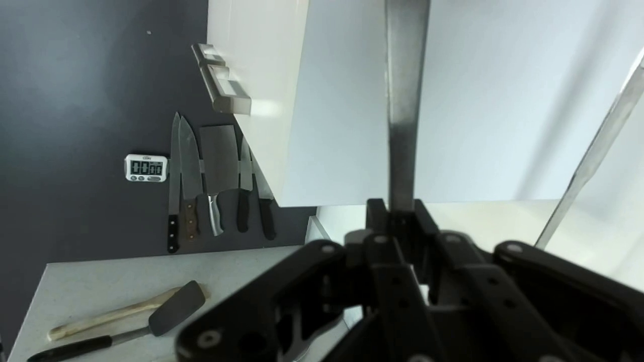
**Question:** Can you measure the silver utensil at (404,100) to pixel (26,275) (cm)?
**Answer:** 109.6 centimeters

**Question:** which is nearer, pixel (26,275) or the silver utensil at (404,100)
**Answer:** the silver utensil at (404,100)

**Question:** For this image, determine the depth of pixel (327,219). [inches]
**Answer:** 39.7 inches

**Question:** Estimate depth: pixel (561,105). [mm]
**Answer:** 321 millimeters

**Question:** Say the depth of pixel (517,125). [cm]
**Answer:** 31.5 centimeters

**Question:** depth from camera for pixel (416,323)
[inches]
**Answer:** 3.1 inches

